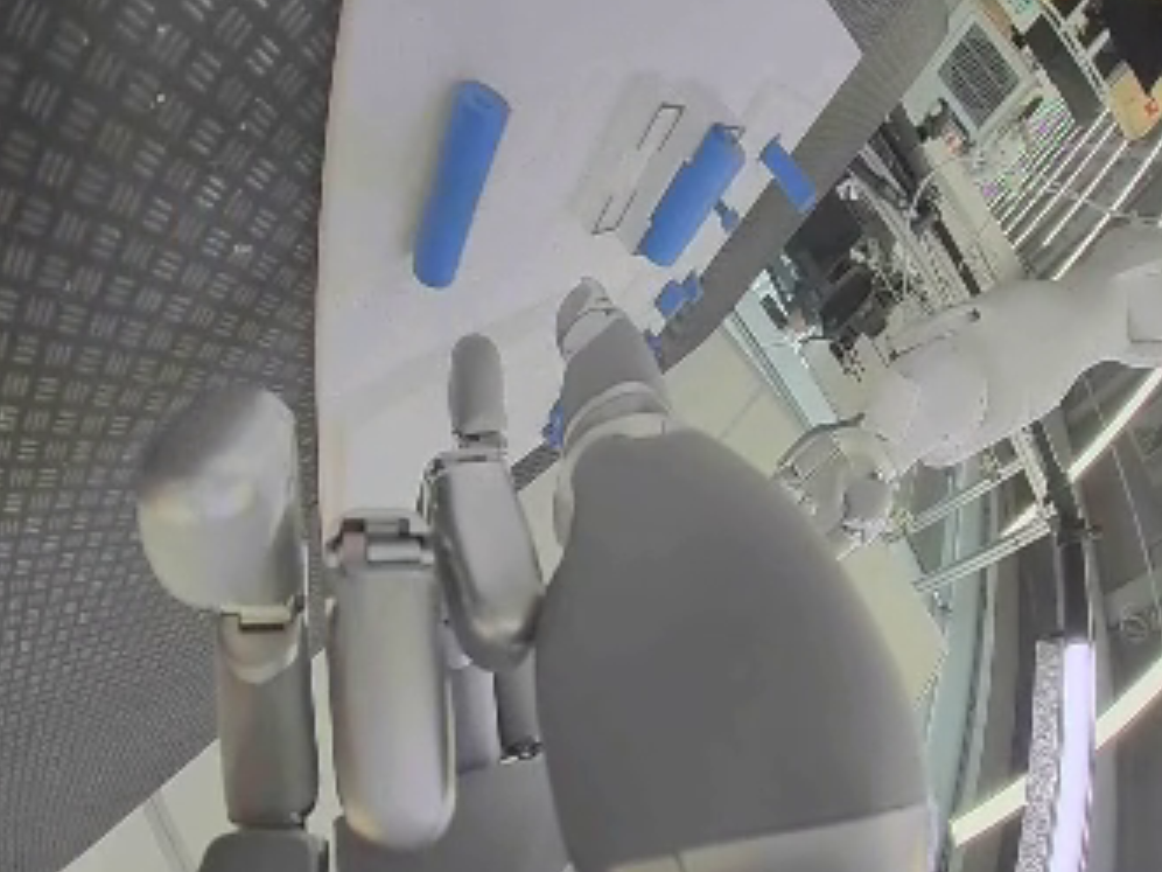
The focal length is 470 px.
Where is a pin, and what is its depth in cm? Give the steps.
Position in the image: (463, 180)
Edge pixels: (433, 283), (484, 87)
Apparent size = sqrt((484 - 433)^2 + (283 - 87)^2) = 203 px
Real size ≈ 4.8 cm
Depth = focal length * real size / apparent size = 470 * 4.8 / 203 = 11.1 cm
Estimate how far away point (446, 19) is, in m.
0.08
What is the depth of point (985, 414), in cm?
30.7
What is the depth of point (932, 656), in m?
1.15
